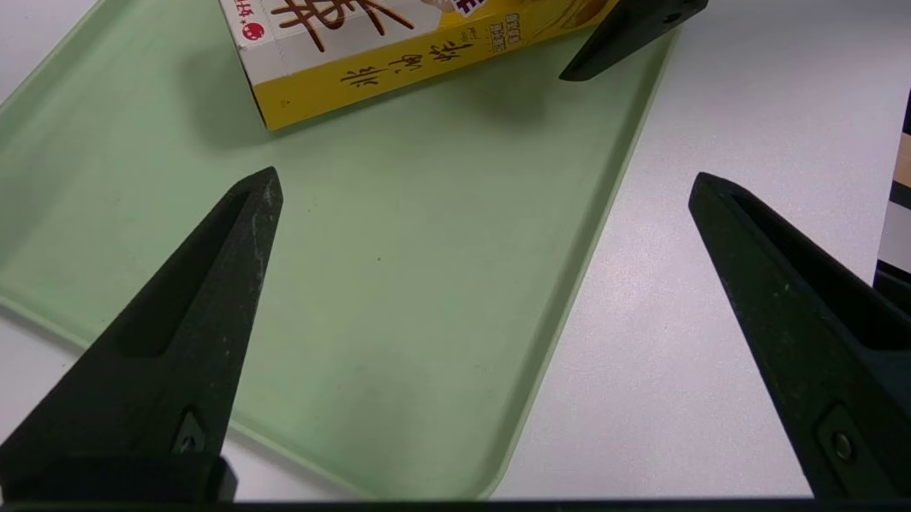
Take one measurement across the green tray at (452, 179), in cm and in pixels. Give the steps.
Real size ≈ 27.1 cm
Edges: (36, 70), (574, 291)
Size in the image = √((574 − 36)² + (291 − 70)²) = 582 px
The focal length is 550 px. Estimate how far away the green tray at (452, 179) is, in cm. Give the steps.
Depth = focal length × real size ÷ size in the image = 550 × 27.1 ÷ 582 = 25.6 cm
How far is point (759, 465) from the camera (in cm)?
24.3
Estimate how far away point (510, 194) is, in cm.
27.0
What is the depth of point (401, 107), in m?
0.28
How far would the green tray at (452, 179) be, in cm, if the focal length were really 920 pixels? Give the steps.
Depth = focal length × real size ÷ size in the image = 920 × 27.1 ÷ 582 = 42.8 cm
